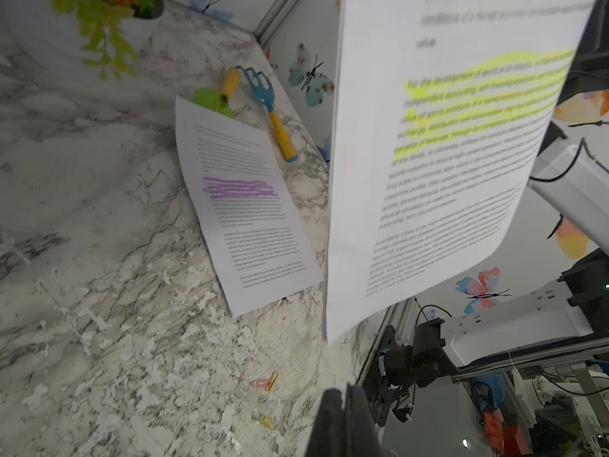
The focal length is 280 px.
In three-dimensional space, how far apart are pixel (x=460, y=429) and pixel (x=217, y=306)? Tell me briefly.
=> I'd say 28.4 inches.
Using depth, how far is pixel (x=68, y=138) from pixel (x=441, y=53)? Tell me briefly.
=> That's roughly 15.0 inches.
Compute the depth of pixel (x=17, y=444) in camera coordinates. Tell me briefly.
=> Depth: 8.7 inches.
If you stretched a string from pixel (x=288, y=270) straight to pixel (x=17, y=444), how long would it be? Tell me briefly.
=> 12.9 inches or so.
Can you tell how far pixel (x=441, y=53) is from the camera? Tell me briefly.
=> The camera is 4.0 inches from pixel (x=441, y=53).
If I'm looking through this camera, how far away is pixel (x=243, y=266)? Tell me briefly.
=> 16.6 inches or so.
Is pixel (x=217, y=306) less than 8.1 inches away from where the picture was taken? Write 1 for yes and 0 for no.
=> 0
